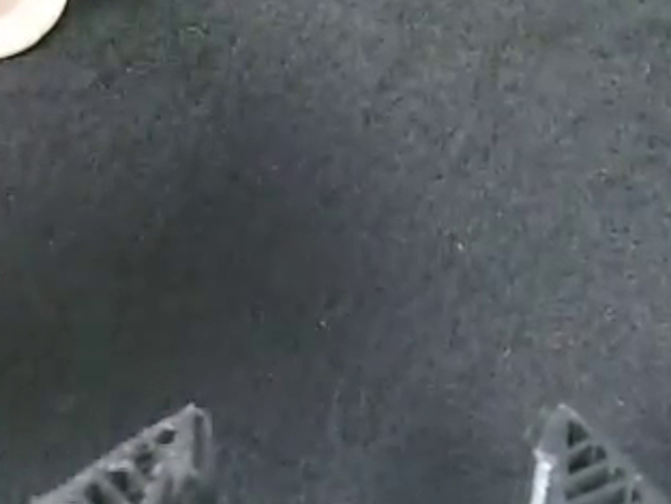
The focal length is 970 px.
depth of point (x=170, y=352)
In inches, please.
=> 7.1 in from the camera.
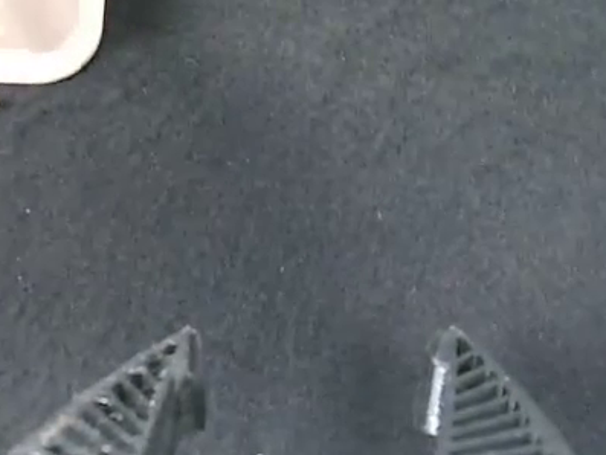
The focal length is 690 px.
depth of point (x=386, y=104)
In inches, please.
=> 7.9 in from the camera.
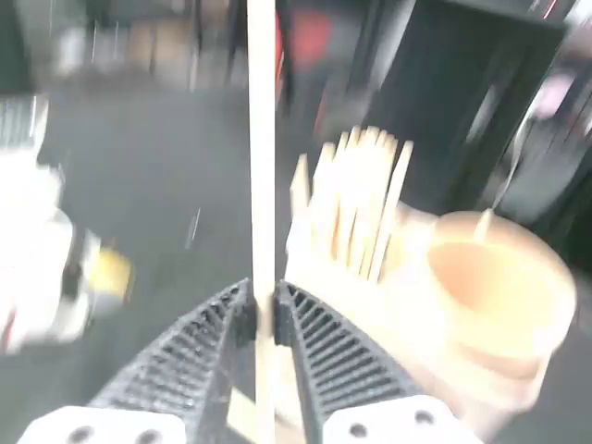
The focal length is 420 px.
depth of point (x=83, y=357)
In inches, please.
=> 12.3 in from the camera.
